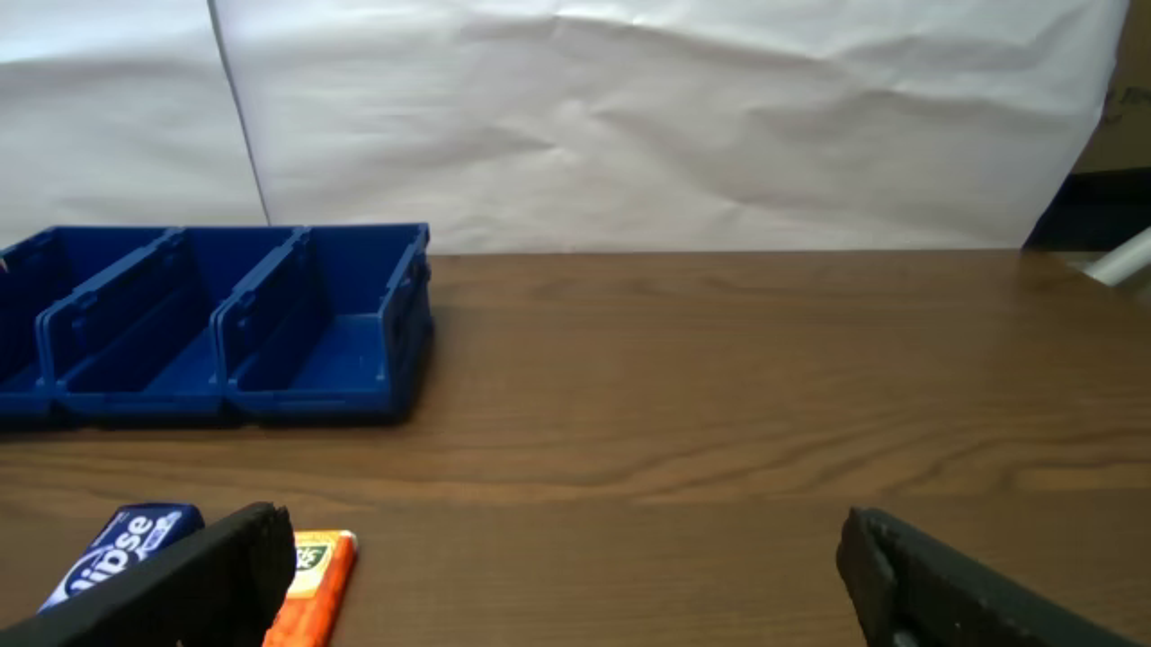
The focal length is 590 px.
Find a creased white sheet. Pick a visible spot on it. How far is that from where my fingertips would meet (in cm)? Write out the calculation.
Where the fingertips would meet: at (574, 510), depth ≈ 9.9 cm
Creased white sheet: at (562, 124), depth ≈ 53.1 cm
Ahead = object depth − fingertip depth = 53.1 − 9.9 = 43.2 cm
Right of the fingertips ≈ -1.0 cm
Down from the fingertips ≈ -21.5 cm
Straight-line distance = √(ahead² + right² + down²) = √(43.2² + (-1.0)² + (-21.5)²) = 48.3 cm
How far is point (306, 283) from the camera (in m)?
0.44
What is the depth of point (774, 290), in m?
0.54
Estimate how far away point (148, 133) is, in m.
0.53
